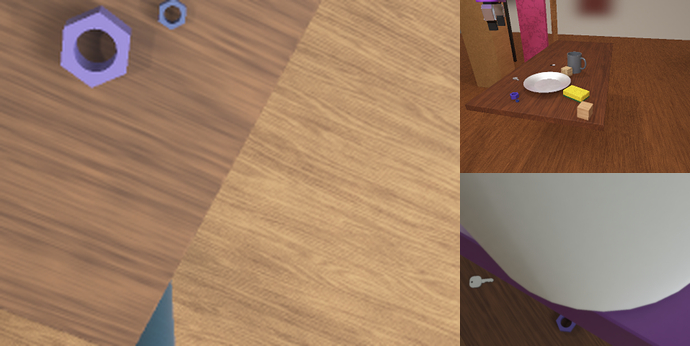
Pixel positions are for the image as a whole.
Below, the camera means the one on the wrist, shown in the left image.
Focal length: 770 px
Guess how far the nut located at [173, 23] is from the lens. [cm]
38.2cm

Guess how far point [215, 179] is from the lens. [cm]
42.2cm

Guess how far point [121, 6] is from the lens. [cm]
38.1cm

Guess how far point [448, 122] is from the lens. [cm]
112.7cm

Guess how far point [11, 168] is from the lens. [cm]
40.8cm

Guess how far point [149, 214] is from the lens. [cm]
42.6cm

